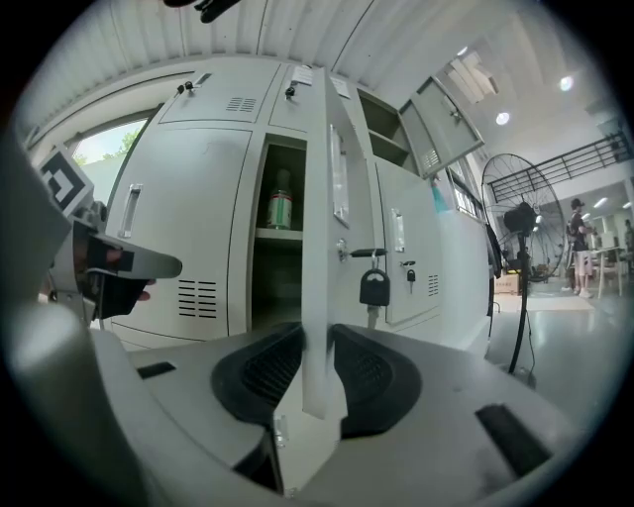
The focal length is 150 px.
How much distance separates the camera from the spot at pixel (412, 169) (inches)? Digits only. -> 20.4
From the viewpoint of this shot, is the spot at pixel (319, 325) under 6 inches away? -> Yes.
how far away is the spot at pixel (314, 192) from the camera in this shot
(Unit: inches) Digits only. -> 4.5
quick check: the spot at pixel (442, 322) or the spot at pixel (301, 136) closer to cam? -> spot at pixel (301, 136)
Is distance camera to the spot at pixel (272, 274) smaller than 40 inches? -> Yes.
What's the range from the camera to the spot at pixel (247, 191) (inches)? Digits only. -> 9.7
